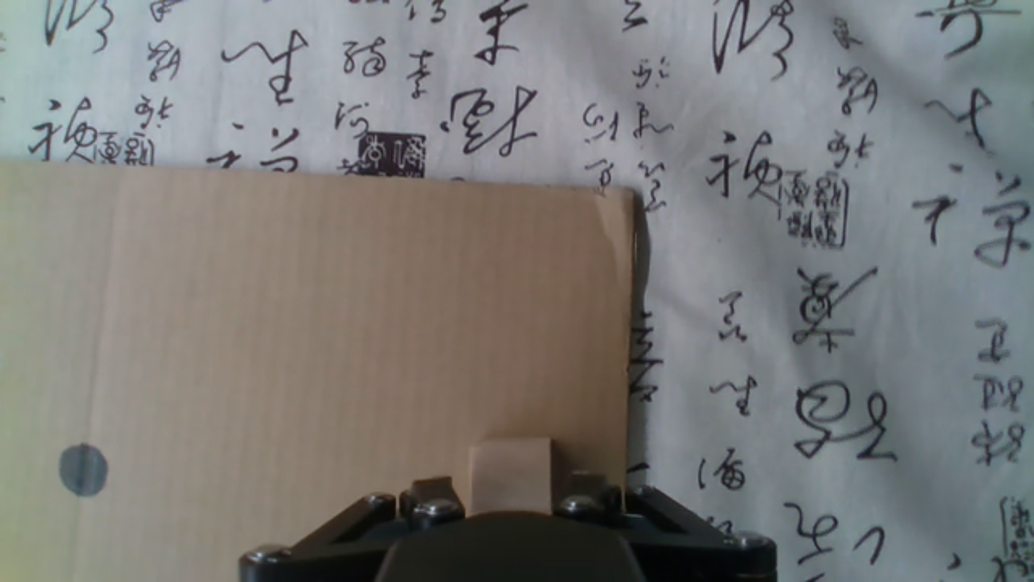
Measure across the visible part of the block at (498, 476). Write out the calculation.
Actual size ~ 3.0 cm
Edge pixels: (470, 477), (551, 475)
Apparent size = sqrt((551 - 470)**2 + (477 - 475)**2) = 81 px
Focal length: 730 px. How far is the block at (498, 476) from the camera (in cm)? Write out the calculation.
Depth = focal length * actual size / apparent size = 730 * 3.0 / 81 = 27.0 cm
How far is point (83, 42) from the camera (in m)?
0.335
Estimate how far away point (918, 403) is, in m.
0.294
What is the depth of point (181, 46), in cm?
33.2
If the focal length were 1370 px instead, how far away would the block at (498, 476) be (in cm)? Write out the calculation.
Depth = focal length * actual size / apparent size = 1370 * 3.0 / 81 = 50.7 cm
